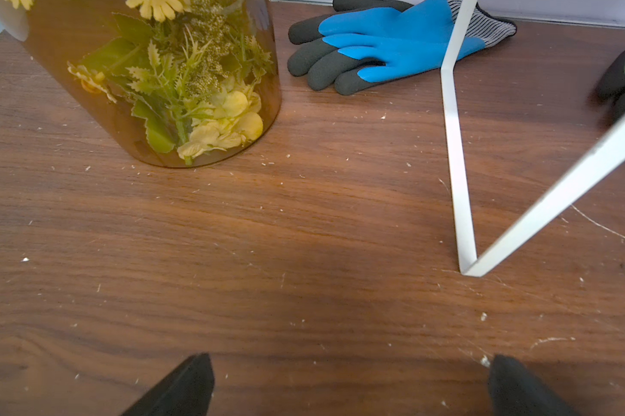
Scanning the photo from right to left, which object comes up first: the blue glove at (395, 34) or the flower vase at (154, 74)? the blue glove
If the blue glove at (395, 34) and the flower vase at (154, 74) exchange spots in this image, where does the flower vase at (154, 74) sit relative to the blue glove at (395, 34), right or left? right
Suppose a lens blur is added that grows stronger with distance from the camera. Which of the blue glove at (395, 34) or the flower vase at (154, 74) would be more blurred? the blue glove
